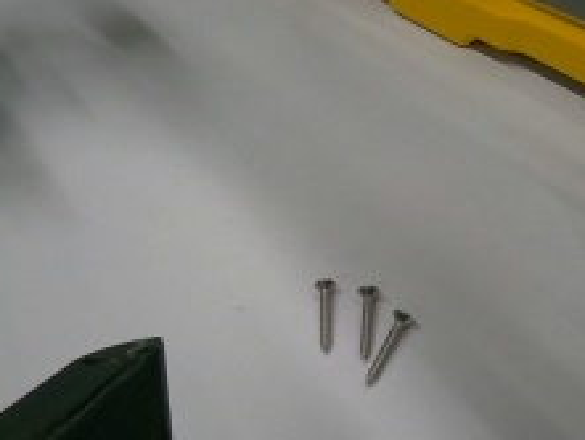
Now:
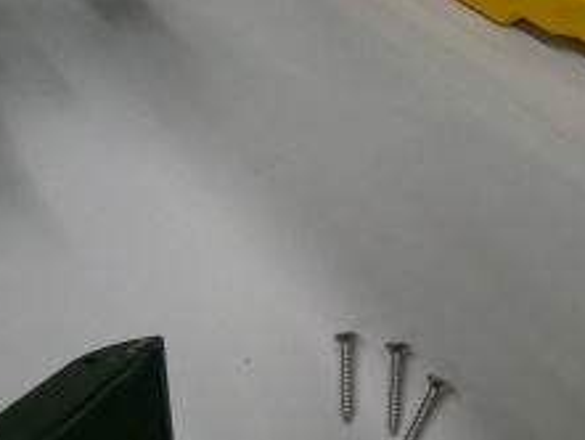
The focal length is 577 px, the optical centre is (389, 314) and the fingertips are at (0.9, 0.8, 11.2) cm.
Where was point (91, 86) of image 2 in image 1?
[103, 99]
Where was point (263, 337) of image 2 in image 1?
[252, 290]
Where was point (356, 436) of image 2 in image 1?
[333, 362]
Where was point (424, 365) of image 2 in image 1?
[390, 307]
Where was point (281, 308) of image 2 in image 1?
[268, 266]
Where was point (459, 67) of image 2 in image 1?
[423, 79]
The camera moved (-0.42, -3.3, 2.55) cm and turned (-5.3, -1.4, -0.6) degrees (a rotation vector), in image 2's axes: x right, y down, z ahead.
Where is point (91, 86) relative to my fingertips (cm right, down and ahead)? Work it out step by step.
In image 1: (103, 99)
Lens distortion: small
Without the rotation = (103, 99) rotated by (5.3, 1.4, 0.6) degrees = (112, 36)
Shift in y = 36 − 86 = -50 px
Pixels from centre = 36 − 314 = -278 px
Depth = (focal length × move down − pixels from centre × move ahead) ÷ shift = (577 × (-3.3) − (-278) × 2.55) ÷ (-50) = (-1904.1 − (-708.9)) ÷ (-50) = -1195.2 ÷ (-50) = 23.9 cm
Right of the camera = (x − centre x) × depth ÷ focal length = (91 − 389) × 23.9 ÷ 577 = -12.3 cm
Down from the camera = (y − centre y) × depth ÷ focal length = (86 − 314) × 23.9 ÷ 577 = -9.4 cm
Offset = (right, down, depth) − fingertips = (-12.3, -9.4, 23.9) − (0.9, 0.8, 11.2) = (-13.2, -10.2, 12.7) cm
Between the fingers? no
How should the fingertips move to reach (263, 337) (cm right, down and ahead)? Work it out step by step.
In image 1: (252, 290)
Lens distortion: small
Without the rotation = (252, 290) rotated by (5.3, 1.4, 0.6) degrees = (266, 235)
Shift in y = 235 − 337 = -102 px
Pixels from centre = 235 − 314 = -79 px
Depth = (focal length × move down − pixels from centre × move ahead) ÷ shift = (577 × (-3.3) − (-79) × 2.55) ÷ (-102) = (-1904.1 − (-201.45)) ÷ (-102) = -1702.65 ÷ (-102) = 16.7 cm
Right of the camera = (x − centre x) × depth ÷ focal length = (263 − 389) × 16.7 ÷ 577 = -3.6 cm
Down from the camera = (y − centre y) × depth ÷ focal length = (337 − 314) × 16.7 ÷ 577 = 0.7 cm
Offset = (right, down, depth) − fingertips = (-3.6, 0.7, 16.7) − (0.9, 0.8, 11.2) = (-4.5, -0.1, 5.5) cm
Between the fingers? no
